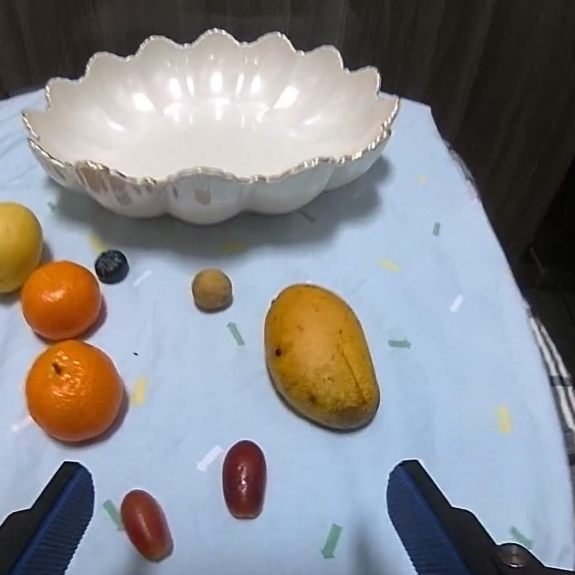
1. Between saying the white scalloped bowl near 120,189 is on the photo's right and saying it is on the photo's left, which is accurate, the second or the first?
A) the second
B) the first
A)
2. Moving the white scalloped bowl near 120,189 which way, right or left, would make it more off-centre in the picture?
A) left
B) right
A)
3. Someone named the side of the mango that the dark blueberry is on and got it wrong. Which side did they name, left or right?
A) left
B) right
B)
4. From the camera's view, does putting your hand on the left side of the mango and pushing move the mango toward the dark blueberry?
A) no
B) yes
A)
